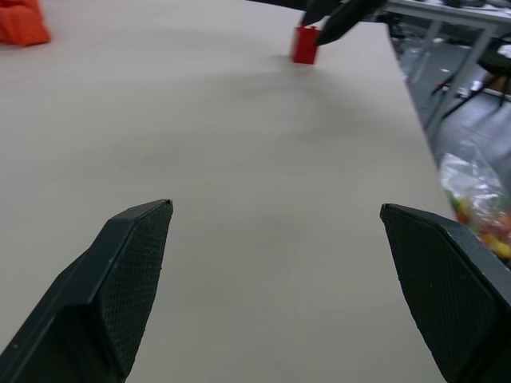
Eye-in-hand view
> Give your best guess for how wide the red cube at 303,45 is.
0.032 m.
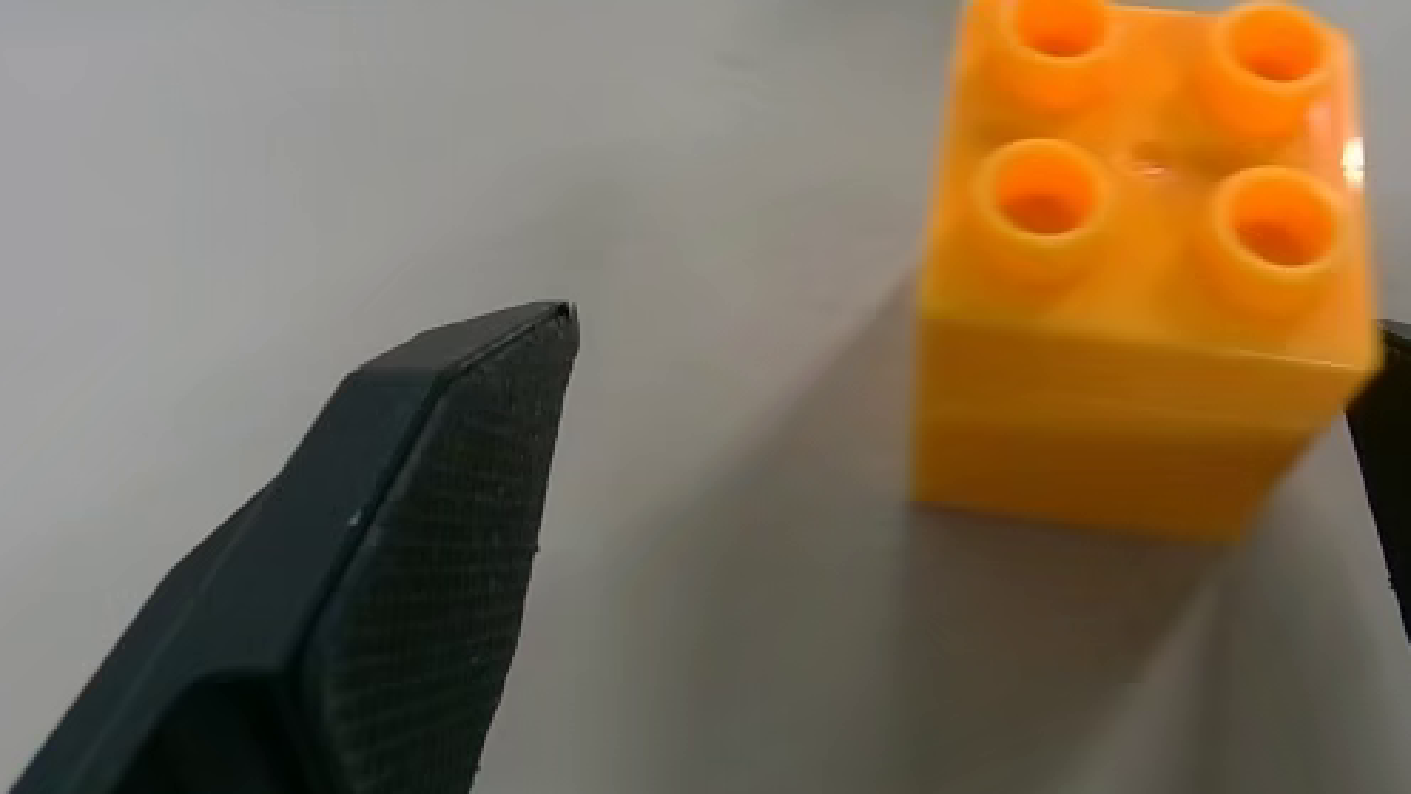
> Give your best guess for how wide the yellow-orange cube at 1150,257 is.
0.030 m.
